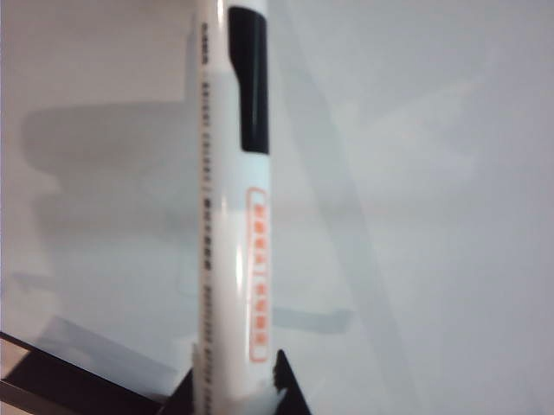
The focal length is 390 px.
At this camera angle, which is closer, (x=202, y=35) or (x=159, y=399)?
(x=202, y=35)

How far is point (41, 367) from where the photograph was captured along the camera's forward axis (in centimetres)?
39.0

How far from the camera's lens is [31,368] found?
388mm

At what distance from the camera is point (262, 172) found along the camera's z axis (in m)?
0.089

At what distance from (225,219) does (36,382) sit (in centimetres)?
41.3

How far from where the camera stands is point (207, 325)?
3.33 inches

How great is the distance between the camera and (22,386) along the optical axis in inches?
15.03

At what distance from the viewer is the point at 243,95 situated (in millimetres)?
88

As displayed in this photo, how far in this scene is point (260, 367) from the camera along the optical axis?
8.5 centimetres

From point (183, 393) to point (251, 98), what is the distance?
0.211ft

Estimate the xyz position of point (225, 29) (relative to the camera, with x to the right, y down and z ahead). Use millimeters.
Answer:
(-12, -39, 87)

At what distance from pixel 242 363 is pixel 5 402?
0.411m

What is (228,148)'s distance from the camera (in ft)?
0.282

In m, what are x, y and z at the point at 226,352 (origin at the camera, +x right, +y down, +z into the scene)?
(-0.012, 0.031, 0.083)

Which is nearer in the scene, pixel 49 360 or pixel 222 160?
pixel 222 160

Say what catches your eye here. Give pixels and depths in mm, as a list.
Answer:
- marker pen (232,217): 85 mm

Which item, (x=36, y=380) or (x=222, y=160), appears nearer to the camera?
(x=222, y=160)
